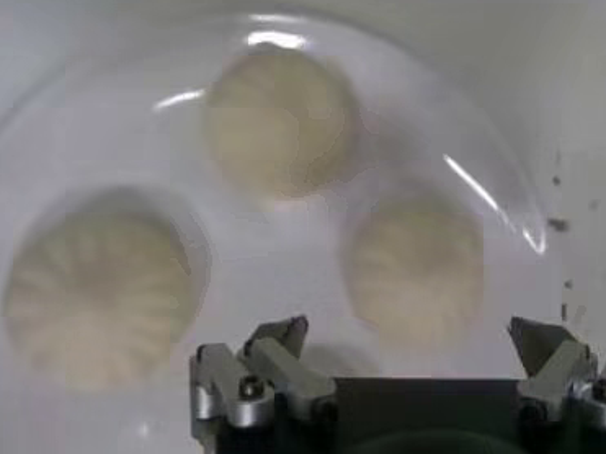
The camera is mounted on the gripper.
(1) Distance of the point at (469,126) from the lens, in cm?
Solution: 30.6 centimetres.
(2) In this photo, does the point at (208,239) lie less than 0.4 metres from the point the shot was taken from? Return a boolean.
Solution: True
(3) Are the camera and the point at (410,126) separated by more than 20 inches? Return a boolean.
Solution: False
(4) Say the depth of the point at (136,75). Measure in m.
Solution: 0.290 metres.
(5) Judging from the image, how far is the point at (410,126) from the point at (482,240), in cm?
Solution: 8.0 centimetres.
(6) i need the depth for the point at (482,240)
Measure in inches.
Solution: 12.1 inches.
